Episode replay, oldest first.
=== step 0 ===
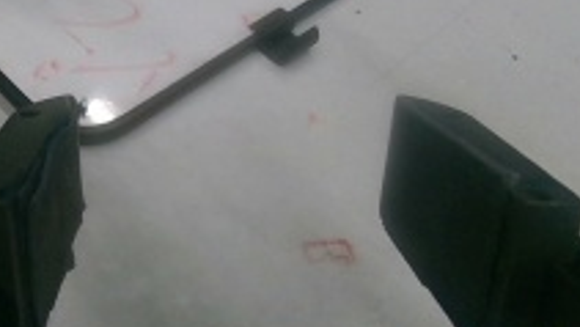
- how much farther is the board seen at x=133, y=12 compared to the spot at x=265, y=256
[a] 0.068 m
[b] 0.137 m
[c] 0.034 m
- c
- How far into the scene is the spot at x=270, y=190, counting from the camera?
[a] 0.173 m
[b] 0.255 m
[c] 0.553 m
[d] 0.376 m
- a
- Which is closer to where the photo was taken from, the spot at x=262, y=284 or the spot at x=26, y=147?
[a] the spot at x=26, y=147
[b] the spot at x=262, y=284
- a
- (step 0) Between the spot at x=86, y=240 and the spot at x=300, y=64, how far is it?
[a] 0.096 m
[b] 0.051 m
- a
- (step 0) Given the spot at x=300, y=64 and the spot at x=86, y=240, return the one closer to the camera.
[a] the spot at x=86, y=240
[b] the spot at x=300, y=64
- a
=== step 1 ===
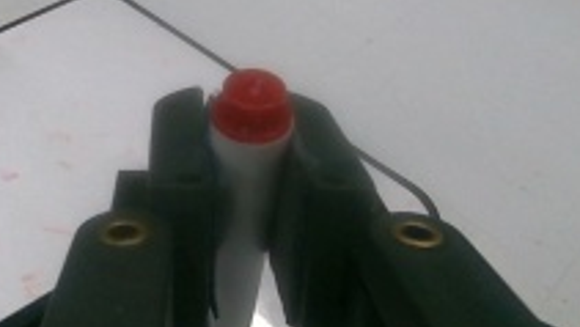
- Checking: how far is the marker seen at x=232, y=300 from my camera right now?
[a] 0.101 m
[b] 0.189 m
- a
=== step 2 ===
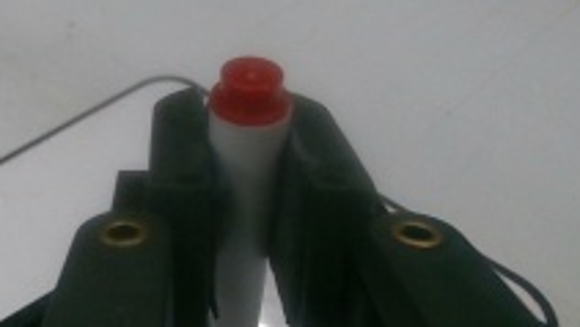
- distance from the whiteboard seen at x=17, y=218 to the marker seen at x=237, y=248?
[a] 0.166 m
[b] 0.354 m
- a
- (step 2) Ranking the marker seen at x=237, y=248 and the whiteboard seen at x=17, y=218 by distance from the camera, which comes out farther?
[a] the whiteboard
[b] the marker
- a
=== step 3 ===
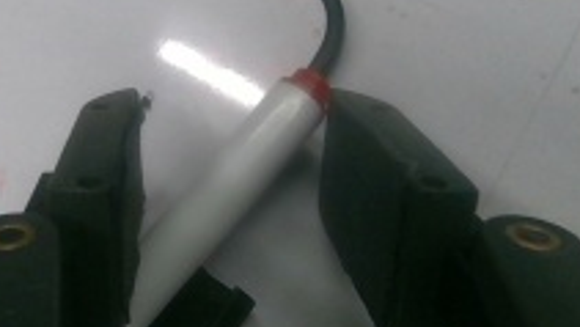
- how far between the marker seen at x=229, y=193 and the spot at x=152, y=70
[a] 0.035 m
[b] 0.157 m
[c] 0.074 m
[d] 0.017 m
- a
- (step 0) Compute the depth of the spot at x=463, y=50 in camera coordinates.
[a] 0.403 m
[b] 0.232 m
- b
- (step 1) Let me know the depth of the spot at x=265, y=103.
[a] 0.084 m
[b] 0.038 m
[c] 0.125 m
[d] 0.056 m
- a
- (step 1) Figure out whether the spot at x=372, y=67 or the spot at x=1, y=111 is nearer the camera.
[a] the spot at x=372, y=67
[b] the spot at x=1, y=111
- b
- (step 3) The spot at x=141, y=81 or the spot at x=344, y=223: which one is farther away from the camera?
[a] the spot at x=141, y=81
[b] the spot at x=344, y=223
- a
